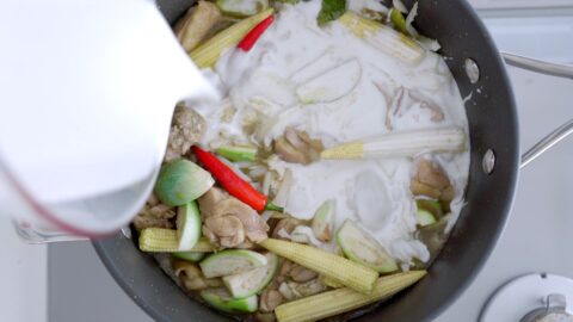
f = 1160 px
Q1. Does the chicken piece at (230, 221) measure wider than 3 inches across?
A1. No

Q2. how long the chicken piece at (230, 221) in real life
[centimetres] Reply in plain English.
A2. Taking its longest dimension, the chicken piece at (230, 221) measures about 4.5 centimetres.

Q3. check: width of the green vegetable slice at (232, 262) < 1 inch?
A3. Yes

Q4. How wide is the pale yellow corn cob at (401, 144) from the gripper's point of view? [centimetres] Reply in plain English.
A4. The width across the pale yellow corn cob at (401, 144) works out to 1.5 centimetres.

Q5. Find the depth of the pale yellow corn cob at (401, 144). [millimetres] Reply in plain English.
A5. The distance between the lens and the pale yellow corn cob at (401, 144) is 739 millimetres.

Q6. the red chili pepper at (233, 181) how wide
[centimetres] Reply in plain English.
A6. The width of the red chili pepper at (233, 181) is 1.2 centimetres.

